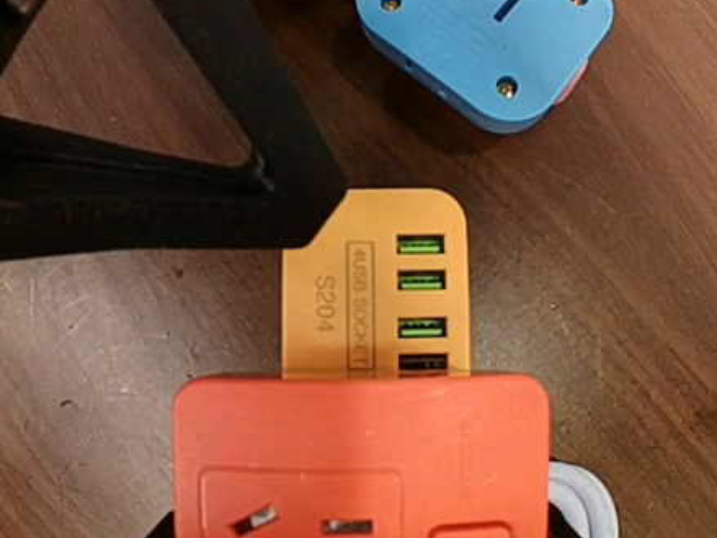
Estimate how far from the lens the point at (204, 290) is. Measure in centimeters. Digits only.
17.5
How far off is the point at (36, 237) from whoever took this picture? Measure in centimeters. Digits only.
6.4
dist the point at (650, 154) to the point at (36, 237)? Measure in centimeters. Digits only.
19.2
In this image, is the point at (330, 54) over 30 cm away from the camera? Write 1 for yes and 0 for no.
0
